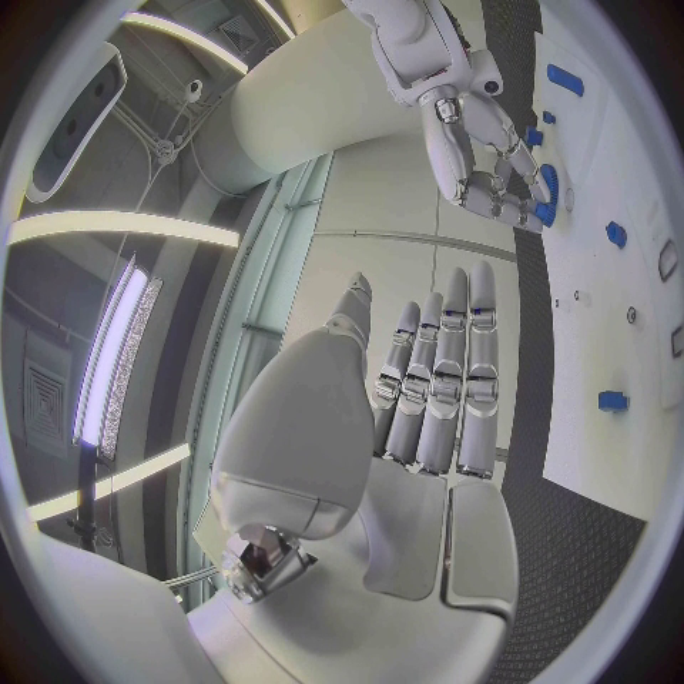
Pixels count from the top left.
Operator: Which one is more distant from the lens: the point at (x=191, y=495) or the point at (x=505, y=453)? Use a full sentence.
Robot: Seen from the camera, of the point at (x=191, y=495) and the point at (x=505, y=453) the further one is the point at (x=191, y=495).
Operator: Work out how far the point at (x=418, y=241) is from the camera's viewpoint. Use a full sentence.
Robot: Judging by eye, the point at (x=418, y=241) is 1.01 m from the camera.
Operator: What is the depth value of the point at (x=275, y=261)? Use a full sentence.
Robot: The point at (x=275, y=261) sits 1.97 m from the camera.
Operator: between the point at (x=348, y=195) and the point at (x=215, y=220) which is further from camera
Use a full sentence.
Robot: Looking at the point at (x=348, y=195) and the point at (x=215, y=220), the one further back is the point at (x=215, y=220).
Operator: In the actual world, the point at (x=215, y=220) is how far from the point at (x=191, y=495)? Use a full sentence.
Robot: The straight-line distance between the point at (x=215, y=220) and the point at (x=191, y=495) is 2.30 m.
